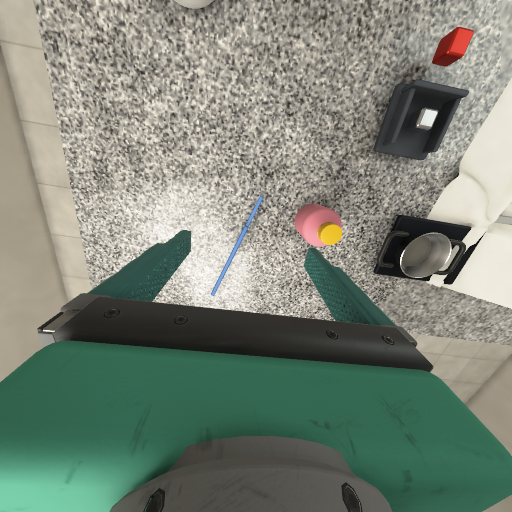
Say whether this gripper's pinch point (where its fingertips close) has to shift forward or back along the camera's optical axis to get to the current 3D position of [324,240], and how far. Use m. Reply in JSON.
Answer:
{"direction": "forward", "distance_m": 0.086}

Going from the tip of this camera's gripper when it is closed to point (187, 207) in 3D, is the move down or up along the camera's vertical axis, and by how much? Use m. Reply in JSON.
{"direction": "up", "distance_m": 0.094}

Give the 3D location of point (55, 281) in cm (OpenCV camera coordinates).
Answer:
(-133.7, 17.0, 124.1)

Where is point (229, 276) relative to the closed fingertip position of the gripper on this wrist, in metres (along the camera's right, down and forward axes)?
(-0.058, 0.057, 0.245)

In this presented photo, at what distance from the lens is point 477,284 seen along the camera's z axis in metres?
0.47

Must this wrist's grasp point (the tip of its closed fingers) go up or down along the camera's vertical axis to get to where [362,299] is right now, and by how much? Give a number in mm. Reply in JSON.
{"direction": "down", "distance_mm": 36}

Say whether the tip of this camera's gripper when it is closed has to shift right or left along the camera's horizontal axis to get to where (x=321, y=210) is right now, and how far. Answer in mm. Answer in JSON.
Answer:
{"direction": "right", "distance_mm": 118}

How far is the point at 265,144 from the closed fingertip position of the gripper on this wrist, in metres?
0.25

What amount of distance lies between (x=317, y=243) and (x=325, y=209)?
5.9cm

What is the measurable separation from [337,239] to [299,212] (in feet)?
0.36

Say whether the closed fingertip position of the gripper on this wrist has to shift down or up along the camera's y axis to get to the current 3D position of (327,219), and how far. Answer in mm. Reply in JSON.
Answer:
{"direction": "up", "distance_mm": 53}

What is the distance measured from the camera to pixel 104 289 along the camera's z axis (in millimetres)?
93

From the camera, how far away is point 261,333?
6.9cm

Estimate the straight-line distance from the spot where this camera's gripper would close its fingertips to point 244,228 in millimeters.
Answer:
197

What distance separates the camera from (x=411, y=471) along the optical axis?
0.04 m

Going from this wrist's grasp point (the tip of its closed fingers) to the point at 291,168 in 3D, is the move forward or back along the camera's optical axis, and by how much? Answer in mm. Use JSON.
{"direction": "forward", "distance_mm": 156}

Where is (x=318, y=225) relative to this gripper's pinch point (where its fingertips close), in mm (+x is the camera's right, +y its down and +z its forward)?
(110, -43, 101)

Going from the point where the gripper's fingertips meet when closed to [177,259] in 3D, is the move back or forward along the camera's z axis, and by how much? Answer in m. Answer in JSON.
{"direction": "back", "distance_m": 0.044}

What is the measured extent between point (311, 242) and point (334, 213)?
6.1 cm

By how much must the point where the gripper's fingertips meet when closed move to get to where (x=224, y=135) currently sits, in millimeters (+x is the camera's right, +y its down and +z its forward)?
(-51, -214, 134)
